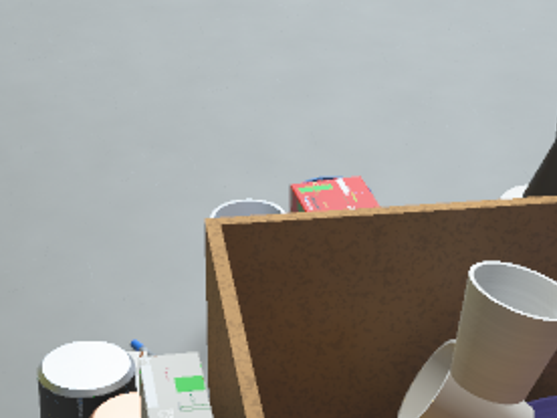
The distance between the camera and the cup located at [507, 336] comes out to 1.17 m.
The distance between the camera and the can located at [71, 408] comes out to 1.27 m.
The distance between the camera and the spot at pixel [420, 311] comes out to 1.32 m.
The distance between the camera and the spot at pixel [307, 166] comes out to 1.83 m.
